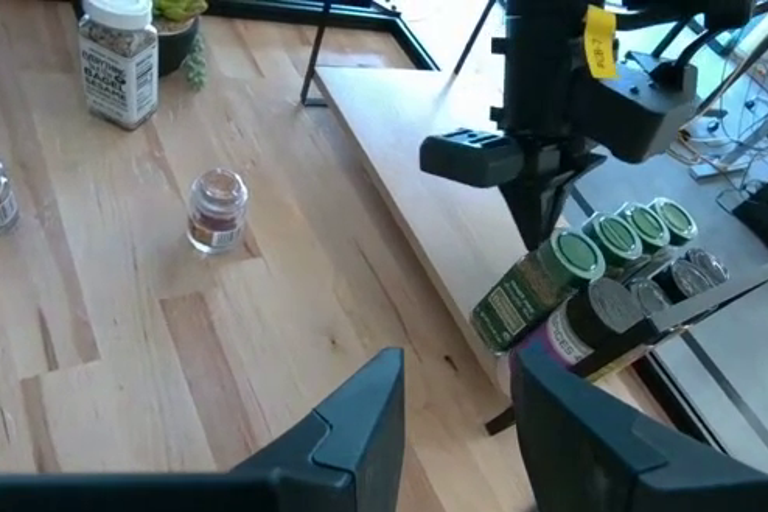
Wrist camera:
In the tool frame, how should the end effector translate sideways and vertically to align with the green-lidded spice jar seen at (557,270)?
Move 8.4 cm right and 5.4 cm down.
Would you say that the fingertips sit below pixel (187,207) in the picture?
Yes.
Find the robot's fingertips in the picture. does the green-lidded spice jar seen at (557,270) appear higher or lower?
In the picture, the green-lidded spice jar seen at (557,270) appears higher than the robot's fingertips.
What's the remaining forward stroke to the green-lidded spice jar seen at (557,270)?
21.8 cm in the pointing direction.
